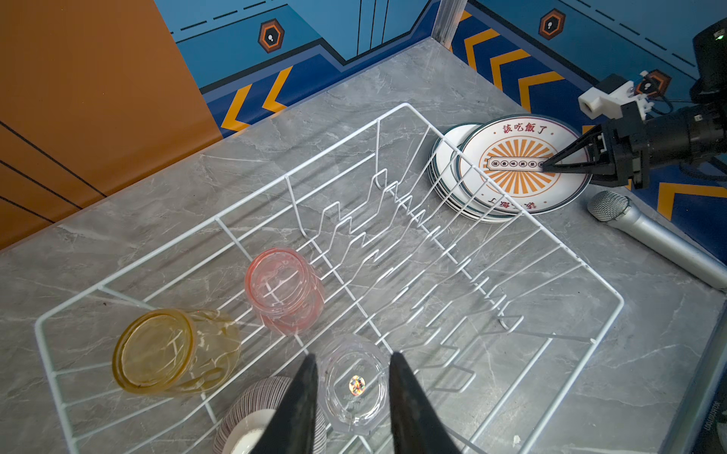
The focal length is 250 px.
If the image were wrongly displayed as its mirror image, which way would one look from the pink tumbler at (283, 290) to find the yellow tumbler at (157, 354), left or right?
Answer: right
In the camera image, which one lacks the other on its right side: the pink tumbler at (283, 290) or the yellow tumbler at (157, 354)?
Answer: the pink tumbler
